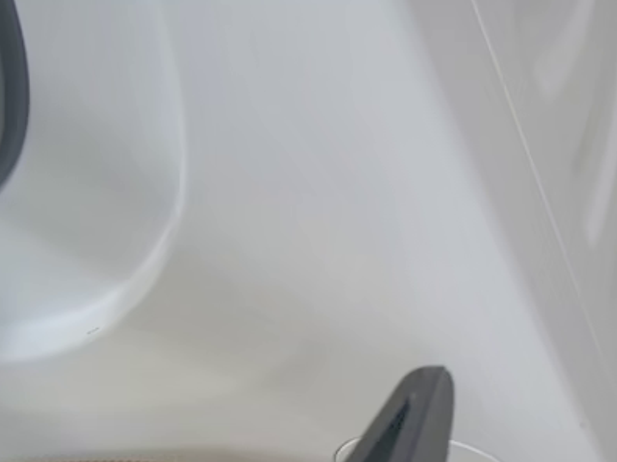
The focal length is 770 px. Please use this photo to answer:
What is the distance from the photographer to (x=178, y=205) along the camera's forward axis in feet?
1.069

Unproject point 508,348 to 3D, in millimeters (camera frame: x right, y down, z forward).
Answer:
(84, 52, 326)

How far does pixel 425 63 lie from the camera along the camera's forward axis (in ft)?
0.787

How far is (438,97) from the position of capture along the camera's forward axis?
9.70 inches

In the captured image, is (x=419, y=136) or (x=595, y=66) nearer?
(x=419, y=136)

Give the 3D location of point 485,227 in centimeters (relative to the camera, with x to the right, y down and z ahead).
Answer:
(6.3, -0.2, 27.8)

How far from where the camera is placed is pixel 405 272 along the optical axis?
0.311 m

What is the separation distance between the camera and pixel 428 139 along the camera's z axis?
0.257 metres

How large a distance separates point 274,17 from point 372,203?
7.6 cm

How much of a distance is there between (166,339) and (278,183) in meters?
0.137

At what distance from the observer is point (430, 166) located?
265 millimetres

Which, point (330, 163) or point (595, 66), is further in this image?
point (595, 66)

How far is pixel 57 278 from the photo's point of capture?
1.387 ft

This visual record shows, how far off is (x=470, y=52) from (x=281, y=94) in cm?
6.5

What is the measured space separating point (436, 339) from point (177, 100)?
0.141 metres

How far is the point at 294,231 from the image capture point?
0.313 m

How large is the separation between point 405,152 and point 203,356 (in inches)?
7.17

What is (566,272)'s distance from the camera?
0.341m

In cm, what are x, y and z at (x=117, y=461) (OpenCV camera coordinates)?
(-10.2, 13.1, 48.5)

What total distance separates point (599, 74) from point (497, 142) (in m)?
0.188
